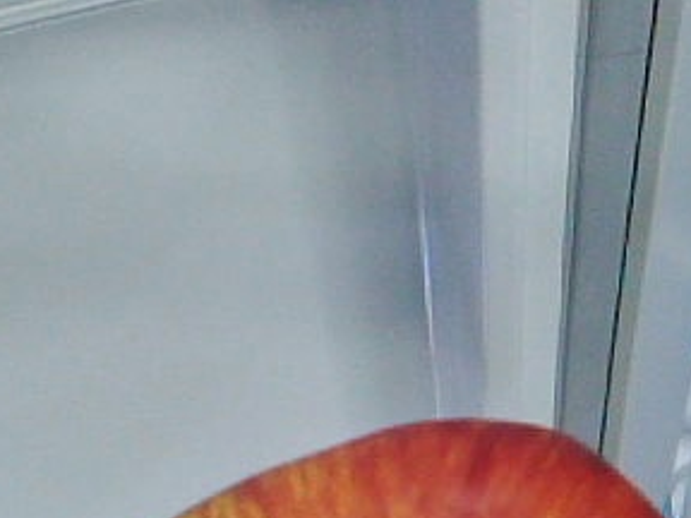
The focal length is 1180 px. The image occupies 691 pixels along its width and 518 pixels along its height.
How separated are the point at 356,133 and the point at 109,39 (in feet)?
0.254

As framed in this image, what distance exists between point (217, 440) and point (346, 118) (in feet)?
0.487

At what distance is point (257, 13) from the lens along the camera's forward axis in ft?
1.026

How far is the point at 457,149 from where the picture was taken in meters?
0.338

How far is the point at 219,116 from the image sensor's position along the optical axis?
1.096 ft

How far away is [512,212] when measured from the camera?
35.2 cm

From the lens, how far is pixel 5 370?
380 mm

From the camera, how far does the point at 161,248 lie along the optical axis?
1.191ft

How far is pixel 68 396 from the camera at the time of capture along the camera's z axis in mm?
397

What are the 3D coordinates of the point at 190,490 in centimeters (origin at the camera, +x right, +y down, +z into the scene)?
(-5.9, 8.9, 45.3)

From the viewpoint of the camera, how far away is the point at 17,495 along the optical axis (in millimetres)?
422

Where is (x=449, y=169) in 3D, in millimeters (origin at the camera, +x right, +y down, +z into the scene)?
(30, -26, 347)

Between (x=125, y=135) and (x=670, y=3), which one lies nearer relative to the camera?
(x=125, y=135)

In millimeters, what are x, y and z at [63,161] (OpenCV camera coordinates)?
(-76, -26, 331)

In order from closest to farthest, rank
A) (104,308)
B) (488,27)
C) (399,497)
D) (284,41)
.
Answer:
1. (399,497)
2. (488,27)
3. (284,41)
4. (104,308)

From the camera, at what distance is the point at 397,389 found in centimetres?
44.7

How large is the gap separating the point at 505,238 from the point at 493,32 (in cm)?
8.1

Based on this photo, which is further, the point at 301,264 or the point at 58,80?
the point at 301,264

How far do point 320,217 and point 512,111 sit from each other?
7.8cm

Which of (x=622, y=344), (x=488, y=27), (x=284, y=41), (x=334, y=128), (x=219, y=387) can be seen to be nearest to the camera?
(x=488, y=27)

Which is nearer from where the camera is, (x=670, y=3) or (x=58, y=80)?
(x=58, y=80)

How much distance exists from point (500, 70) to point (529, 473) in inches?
8.74

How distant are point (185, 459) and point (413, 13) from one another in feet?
0.662
